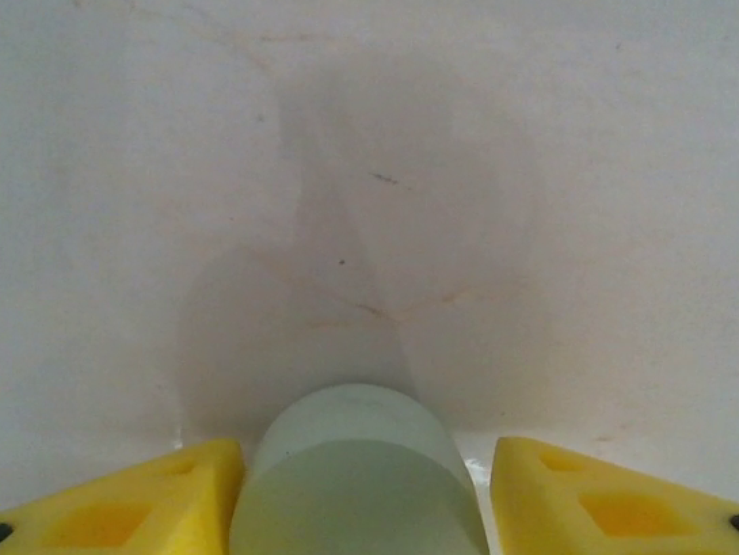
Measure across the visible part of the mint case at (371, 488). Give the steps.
Real span ≈ 3.5 cm
Edges: (243, 488), (473, 488)
Span in the image = 473 − 243 = 230 px
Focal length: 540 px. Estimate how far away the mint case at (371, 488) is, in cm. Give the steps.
Depth = focal length × real span ÷ span in the image = 540 × 3.5 ÷ 230 = 8.2 cm
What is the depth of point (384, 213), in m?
0.093
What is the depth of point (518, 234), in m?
0.093
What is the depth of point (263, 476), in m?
0.079
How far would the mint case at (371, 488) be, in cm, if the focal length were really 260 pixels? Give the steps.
Depth = focal length × real span ÷ span in the image = 260 × 3.5 ÷ 230 = 4.0 cm
